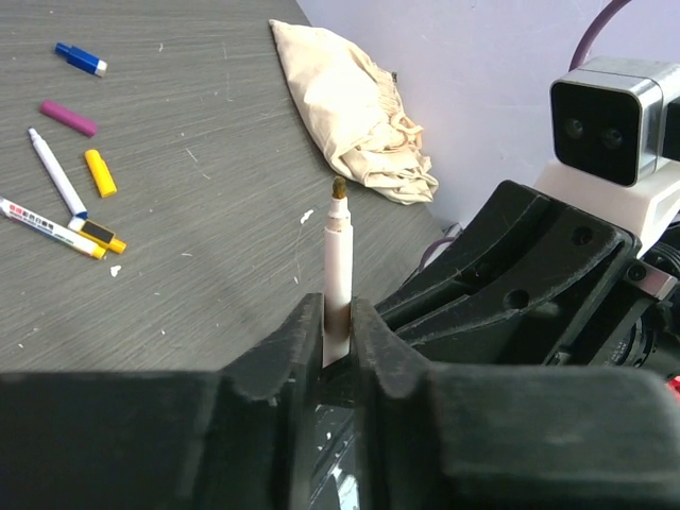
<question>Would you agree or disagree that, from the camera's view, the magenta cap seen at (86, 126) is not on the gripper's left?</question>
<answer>disagree</answer>
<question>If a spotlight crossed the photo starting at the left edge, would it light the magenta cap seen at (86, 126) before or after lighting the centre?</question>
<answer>before</answer>
